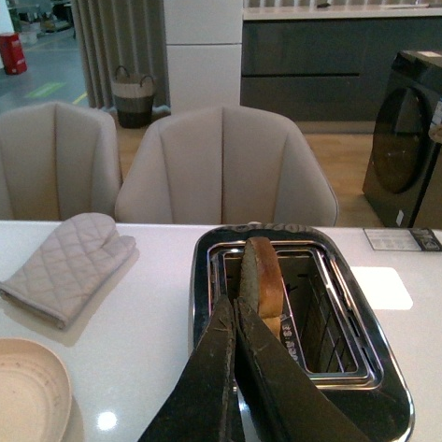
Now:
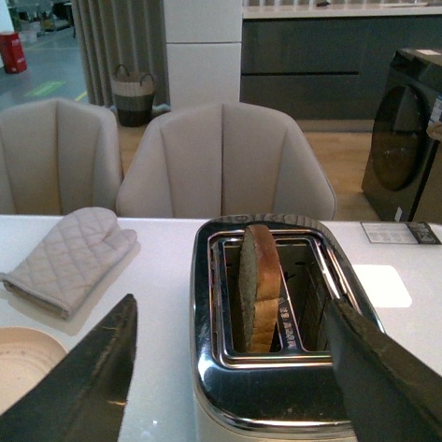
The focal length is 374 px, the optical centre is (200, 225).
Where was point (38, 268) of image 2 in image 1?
[35, 276]
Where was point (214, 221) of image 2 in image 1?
[214, 230]
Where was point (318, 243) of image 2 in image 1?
[321, 255]
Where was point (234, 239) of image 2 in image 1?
[234, 250]
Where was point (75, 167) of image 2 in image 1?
[73, 171]
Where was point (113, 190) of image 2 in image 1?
[112, 194]
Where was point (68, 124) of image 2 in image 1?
[67, 128]
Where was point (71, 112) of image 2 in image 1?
[70, 116]
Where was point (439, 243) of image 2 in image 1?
out of view
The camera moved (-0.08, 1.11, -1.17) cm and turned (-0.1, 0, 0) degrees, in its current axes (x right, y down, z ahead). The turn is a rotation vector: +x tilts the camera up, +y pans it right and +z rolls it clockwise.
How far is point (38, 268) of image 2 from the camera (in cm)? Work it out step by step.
Same point in image 1: (35, 276)
Lens distortion: small
Corrected for the turn = (35, 276) rotated by (0.1, 0, 0) degrees = (35, 275)
Disparity in y = 275 - 268 = 7 px, too small to triangulate
Depth ~ 59.6 cm
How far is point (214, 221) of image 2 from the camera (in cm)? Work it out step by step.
Same point in image 1: (214, 230)
Lens distortion: small
Corrected for the turn = (214, 230) rotated by (0.1, 0, 0) degrees = (214, 229)
Disparity in y = 229 - 221 = 8 px, too small to triangulate
Depth ~ 42.9 cm
